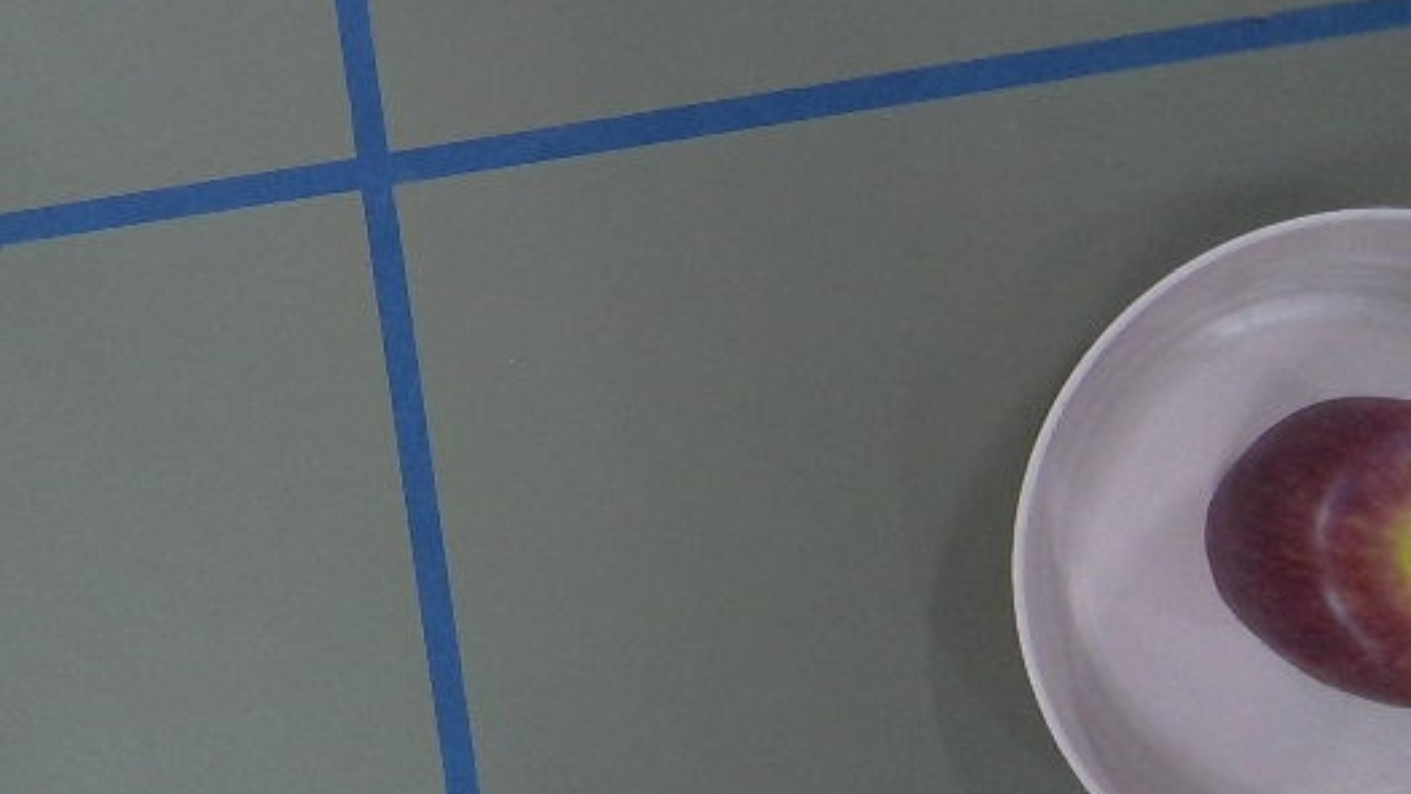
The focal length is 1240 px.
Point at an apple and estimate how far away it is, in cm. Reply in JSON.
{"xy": [1307, 532], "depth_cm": 30.7}
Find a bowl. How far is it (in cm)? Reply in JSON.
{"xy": [1246, 773], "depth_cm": 36.0}
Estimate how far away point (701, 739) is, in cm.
38.1
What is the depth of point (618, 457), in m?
0.38
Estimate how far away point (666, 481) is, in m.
0.38
